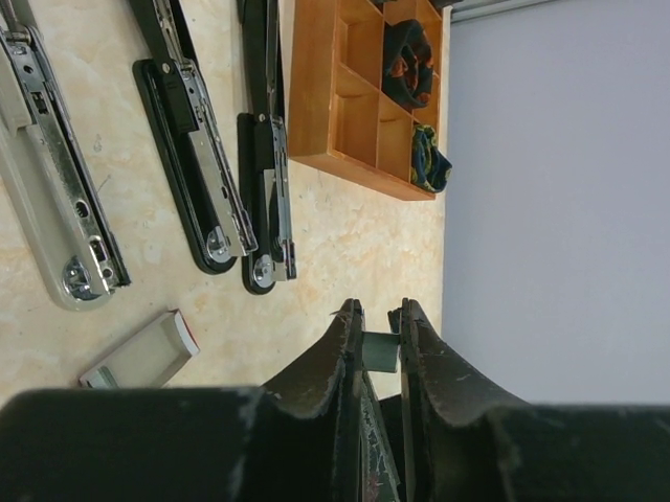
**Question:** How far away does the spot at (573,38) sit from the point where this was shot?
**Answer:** 73.4 centimetres

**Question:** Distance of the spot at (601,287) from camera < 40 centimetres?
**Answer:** No

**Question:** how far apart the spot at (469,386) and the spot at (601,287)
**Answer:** 75.4 centimetres

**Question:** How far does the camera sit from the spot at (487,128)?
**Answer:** 81.6 centimetres

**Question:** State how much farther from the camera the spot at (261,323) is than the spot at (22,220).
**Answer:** 15.5 centimetres

